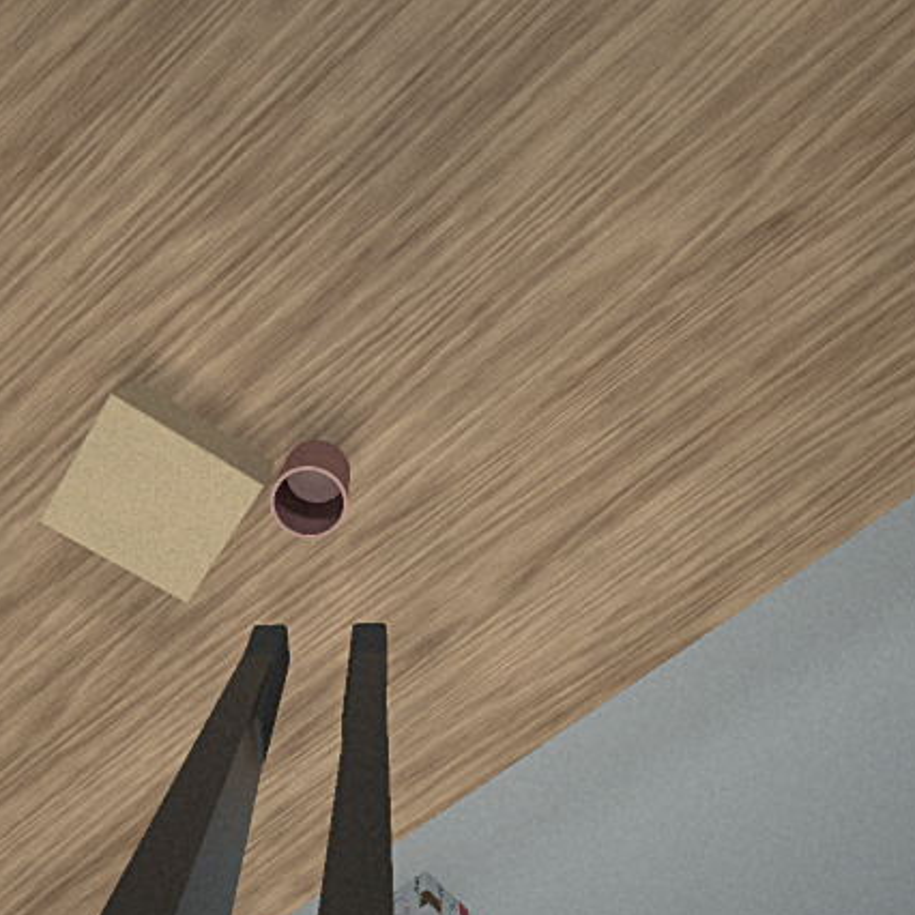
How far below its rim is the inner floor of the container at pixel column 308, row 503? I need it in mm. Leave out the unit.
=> 41
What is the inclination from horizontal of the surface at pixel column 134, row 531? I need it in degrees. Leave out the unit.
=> 0
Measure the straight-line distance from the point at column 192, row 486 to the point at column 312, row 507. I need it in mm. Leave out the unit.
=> 60
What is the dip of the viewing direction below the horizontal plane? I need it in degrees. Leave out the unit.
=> 72
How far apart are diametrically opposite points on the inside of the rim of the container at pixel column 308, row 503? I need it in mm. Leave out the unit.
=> 31
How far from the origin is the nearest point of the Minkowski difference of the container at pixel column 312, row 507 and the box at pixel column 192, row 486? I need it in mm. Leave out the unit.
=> 4
